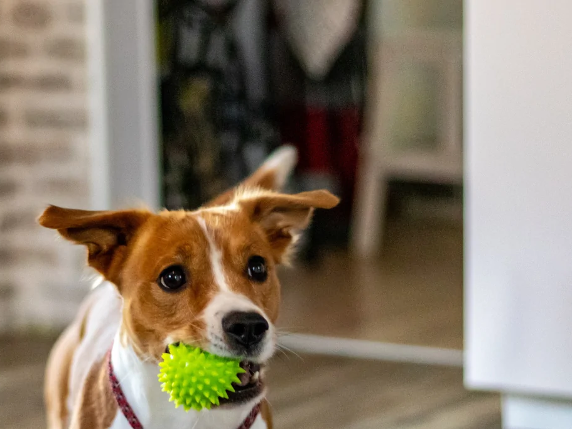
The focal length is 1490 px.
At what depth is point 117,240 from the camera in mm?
2566

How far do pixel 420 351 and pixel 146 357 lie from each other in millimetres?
2754

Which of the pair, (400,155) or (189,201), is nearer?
(189,201)

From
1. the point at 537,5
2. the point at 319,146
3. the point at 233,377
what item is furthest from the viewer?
the point at 319,146

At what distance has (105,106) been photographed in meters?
5.20

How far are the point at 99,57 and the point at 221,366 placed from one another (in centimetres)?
315

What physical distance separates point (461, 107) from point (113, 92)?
411 centimetres

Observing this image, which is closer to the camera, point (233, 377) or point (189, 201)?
point (233, 377)

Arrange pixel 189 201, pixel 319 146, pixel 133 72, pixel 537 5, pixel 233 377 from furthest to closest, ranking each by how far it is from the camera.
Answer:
pixel 319 146, pixel 189 201, pixel 133 72, pixel 537 5, pixel 233 377

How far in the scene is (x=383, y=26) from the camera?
9.33 m

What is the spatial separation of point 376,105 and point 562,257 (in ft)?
14.8

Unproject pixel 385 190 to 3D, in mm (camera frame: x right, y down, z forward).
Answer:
(601, -145, 9025)

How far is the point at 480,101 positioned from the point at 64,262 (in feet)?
6.95

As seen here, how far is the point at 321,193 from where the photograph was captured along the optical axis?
2.64 metres

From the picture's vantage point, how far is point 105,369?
8.45 ft

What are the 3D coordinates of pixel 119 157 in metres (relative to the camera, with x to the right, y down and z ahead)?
(-0.59, -0.20, 5.27)

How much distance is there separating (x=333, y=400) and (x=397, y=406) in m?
0.20

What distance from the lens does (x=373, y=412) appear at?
4175mm

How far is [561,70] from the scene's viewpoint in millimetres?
3644

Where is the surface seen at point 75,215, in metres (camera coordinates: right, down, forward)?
(-0.33, 0.00, 2.37)

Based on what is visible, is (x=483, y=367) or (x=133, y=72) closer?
(x=483, y=367)

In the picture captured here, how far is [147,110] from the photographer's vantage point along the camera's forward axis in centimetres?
532

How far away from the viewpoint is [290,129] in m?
7.92
